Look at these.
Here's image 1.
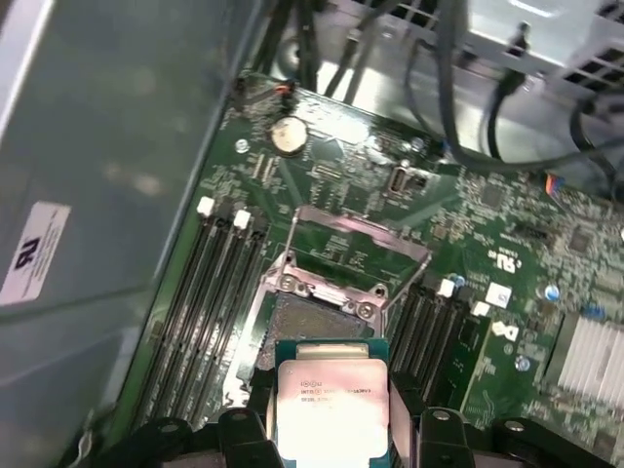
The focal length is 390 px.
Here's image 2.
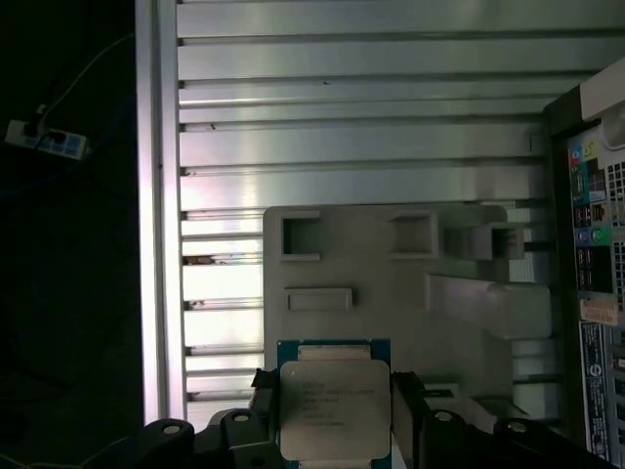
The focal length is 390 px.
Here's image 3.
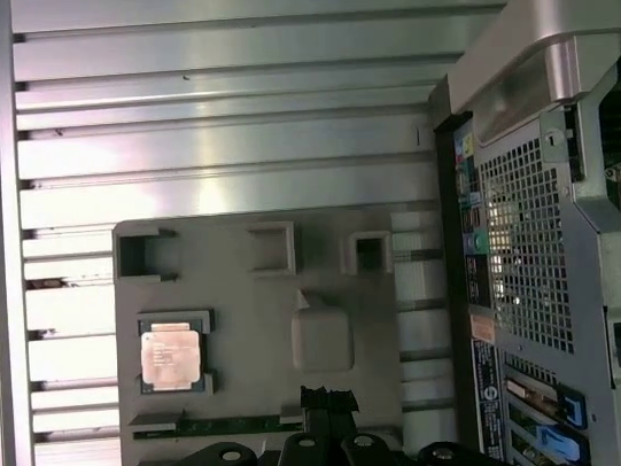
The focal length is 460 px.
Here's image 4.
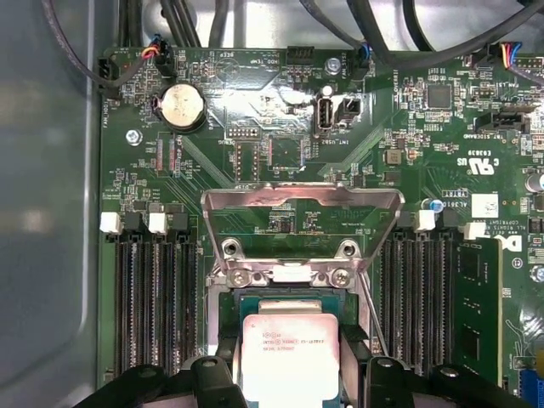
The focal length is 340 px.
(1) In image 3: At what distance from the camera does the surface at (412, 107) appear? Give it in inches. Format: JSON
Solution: {"estimate_in": 14.6}
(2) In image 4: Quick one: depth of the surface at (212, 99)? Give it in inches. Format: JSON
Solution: {"estimate_in": 6.4}
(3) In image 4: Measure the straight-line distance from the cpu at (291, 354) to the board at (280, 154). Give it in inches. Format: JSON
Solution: {"estimate_in": 3.6}
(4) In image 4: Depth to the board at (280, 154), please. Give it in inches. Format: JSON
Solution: {"estimate_in": 6.4}
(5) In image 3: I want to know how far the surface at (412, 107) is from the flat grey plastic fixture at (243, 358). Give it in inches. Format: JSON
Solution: {"estimate_in": 9.5}
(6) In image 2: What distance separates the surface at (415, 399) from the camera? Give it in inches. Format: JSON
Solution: {"estimate_in": 4.9}
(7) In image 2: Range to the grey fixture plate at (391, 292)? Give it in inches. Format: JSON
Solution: {"estimate_in": 13.3}
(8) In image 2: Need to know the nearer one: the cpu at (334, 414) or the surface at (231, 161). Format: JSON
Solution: {"estimate": "cpu at (334, 414)"}
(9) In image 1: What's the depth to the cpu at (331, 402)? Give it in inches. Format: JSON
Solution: {"estimate_in": 5.6}
